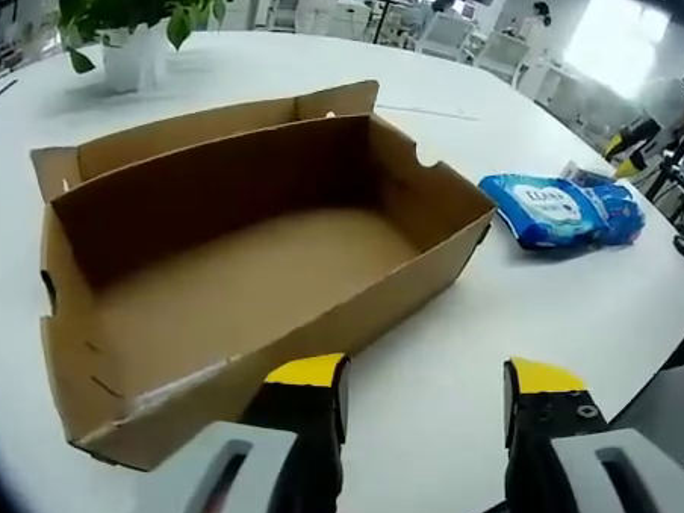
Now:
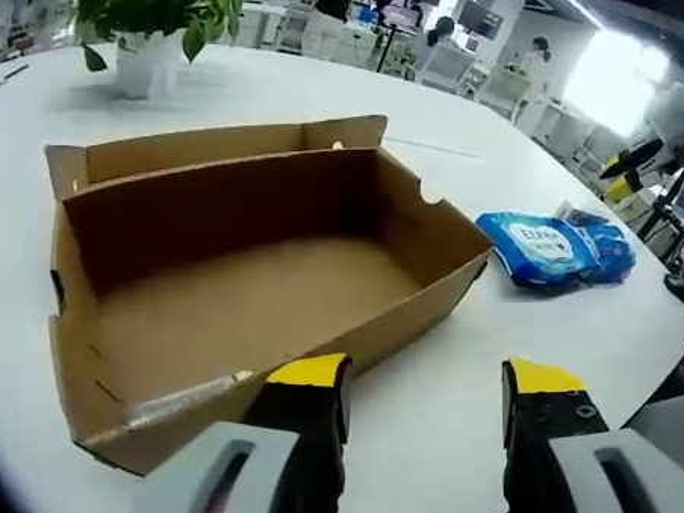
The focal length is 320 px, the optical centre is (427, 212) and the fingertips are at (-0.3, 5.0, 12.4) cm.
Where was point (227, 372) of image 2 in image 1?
[223, 356]
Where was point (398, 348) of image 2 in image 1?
[398, 321]
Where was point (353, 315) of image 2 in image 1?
[351, 286]
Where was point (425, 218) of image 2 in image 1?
[421, 181]
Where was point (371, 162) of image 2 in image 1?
[363, 128]
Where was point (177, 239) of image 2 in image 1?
[171, 224]
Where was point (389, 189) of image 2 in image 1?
[382, 154]
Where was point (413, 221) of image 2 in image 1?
[406, 184]
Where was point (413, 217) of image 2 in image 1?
[406, 179]
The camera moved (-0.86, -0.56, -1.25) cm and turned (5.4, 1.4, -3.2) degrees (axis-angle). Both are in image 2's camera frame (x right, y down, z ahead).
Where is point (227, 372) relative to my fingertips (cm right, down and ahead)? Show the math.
Same point in image 1: (223, 356)
Lens distortion: significant, but it mostly cancels in the depth
With the camera's turn undone = (223, 356) rotated by (-5.4, -1.4, 3.2) degrees = (193, 384)
Disparity in x = 193 - 227 = -34 px
Pixels from centre = 193 - 427 = -234 px
Depth = (focal length * move right - pixels from centre * move ahead) / disparity = (320 * (-0.86) - (-234) * (-1.25)) / (-34) = (-275.2 - 292.5) / (-34) = -567.7 / (-34) = 16.7 cm
Right of the camera: about -13.7 cm
Down from the camera: about 10.9 cm
From the fingertips = (right, down, depth) - fingertips = (-13.7, 10.9, 16.7) - (-0.3, 5.0, 12.4) = (-13.4, 5.9, 4.3) cm
Between the fingers? no
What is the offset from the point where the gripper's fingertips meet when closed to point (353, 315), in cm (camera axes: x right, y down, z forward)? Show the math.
Same point in image 1: (351, 286)
Lens distortion: too large to triangulate
Depth by eye: about 24.6 cm
Right of the camera: about -6.0 cm
Down from the camera: about 8.4 cm
From the fingertips = (right, down, depth) - fingertips = (-6.0, 8.4, 24.6) - (-0.3, 5.0, 12.4) = (-5.7, 3.4, 12.2) cm
Between the fingers? no
